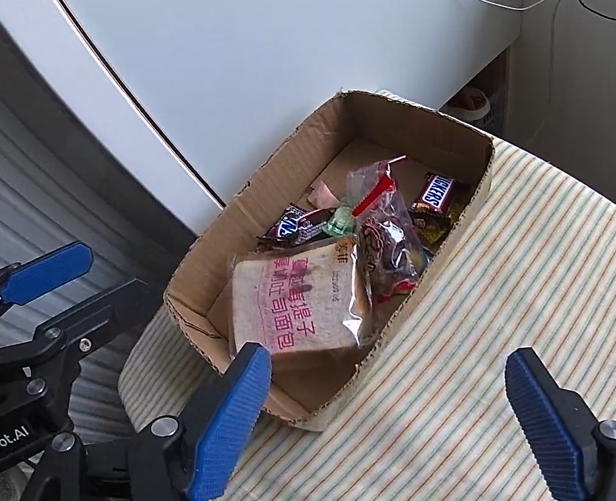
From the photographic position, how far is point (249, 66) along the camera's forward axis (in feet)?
0.997

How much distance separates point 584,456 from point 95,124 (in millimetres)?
323

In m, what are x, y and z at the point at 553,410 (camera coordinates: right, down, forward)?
(0.053, 0.036, 0.066)

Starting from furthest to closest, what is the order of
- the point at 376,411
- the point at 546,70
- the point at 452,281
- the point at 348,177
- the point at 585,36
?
the point at 546,70, the point at 585,36, the point at 348,177, the point at 452,281, the point at 376,411

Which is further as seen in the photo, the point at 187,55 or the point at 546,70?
the point at 546,70

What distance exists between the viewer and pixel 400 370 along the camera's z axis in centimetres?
26.2

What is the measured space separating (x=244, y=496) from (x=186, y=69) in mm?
333

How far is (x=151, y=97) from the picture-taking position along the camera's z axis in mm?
263

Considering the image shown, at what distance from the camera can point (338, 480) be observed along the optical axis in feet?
0.765

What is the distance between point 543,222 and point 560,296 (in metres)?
0.071

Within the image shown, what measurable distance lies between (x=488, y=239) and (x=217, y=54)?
27.6 cm

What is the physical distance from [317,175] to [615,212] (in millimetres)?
289

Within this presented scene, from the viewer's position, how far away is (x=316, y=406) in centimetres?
26.8

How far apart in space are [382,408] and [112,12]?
33.9 cm

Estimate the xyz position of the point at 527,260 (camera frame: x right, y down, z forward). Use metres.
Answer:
(0.175, 0.008, 0.269)

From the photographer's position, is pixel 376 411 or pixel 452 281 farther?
pixel 452 281

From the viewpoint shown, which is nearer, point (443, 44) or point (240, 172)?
point (240, 172)

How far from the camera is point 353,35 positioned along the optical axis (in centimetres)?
35.5

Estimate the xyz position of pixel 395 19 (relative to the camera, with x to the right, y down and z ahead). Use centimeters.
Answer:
(8.9, -27.1, 37.6)

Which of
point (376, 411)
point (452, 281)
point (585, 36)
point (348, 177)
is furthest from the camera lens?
point (585, 36)

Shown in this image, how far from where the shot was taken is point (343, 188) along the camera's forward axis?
0.361m

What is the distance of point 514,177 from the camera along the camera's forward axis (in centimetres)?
31.1

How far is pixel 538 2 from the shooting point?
46.1 cm
